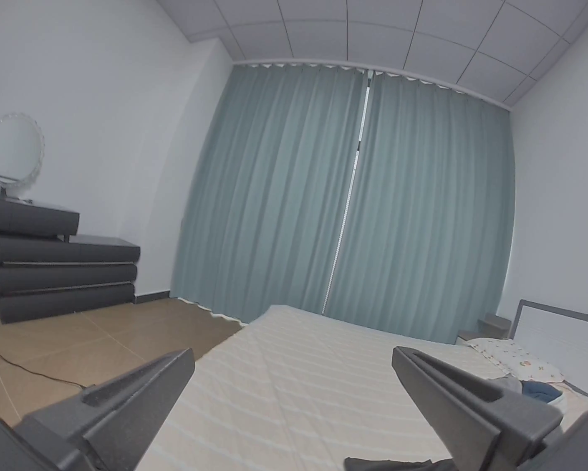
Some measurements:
quick q: the spot at pixel (300, 237) farther from cam than the spot at pixel (345, 374)?
A: No
B: Yes
-> B
Need depth of the spot at pixel (295, 340) from the camera.
A: 1.00 meters
B: 0.25 meters
C: 0.12 meters
D: 0.50 meters
-> A
Please tell me the depth of the spot at pixel (445, 211) as seen from the camera.
A: 2.83 meters
B: 1.68 meters
-> B
I need to know: is the spot at pixel (440, 281) nearer the camera than the spot at pixel (305, 89) is?
A: No
B: Yes
-> B
Estimate the distance between the camera and the spot at pixel (316, 96).
A: 4.33 meters
B: 2.01 meters
-> B
Measure the straight-line distance from the spot at pixel (316, 96) to the spot at pixel (440, 281).
A: 1.21 meters
B: 3.71 meters
C: 2.11 meters
-> C
Estimate, in the real 3D scene, the distance from the spot at pixel (300, 237) to the spot at pixel (295, 340).
A: 2.09 meters
B: 1.02 meters
-> B
Quick check: how far is the spot at pixel (345, 374) from the spot at pixel (305, 89)?
A: 1.03 meters
B: 0.66 meters
C: 2.46 meters
D: 1.59 meters
-> C
